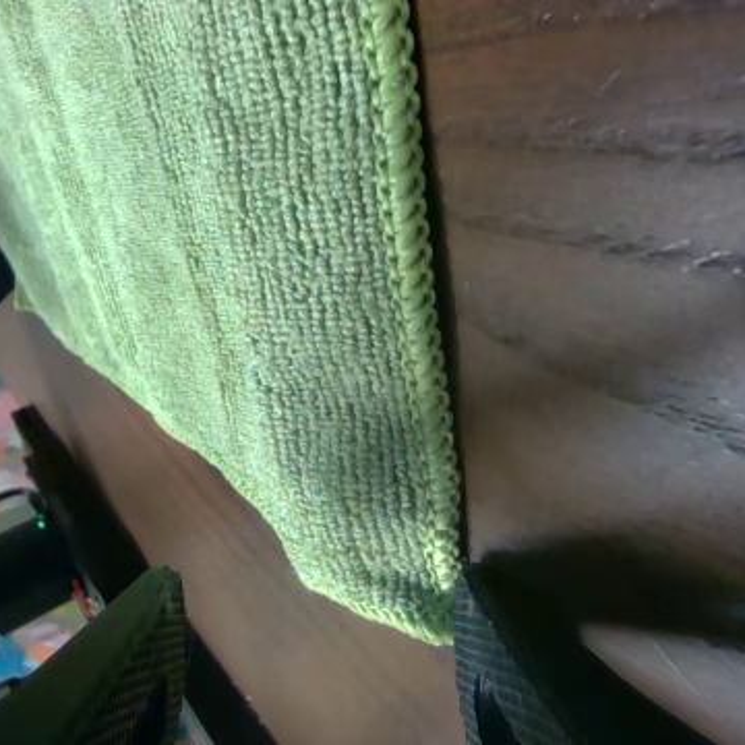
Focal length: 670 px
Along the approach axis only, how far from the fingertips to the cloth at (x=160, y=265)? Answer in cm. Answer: ~7.2 cm
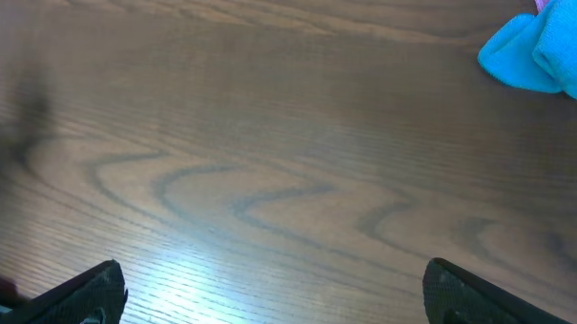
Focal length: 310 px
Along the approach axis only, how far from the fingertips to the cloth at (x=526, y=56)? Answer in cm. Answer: ~24.8 cm
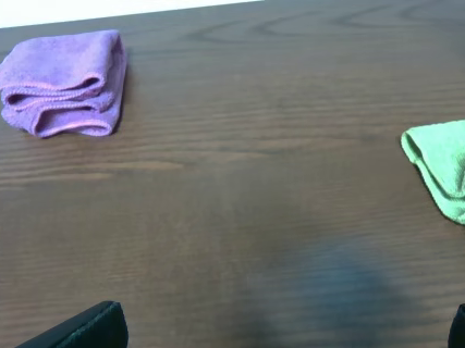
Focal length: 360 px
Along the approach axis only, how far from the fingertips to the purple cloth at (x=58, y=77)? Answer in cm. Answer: ~27.7 cm
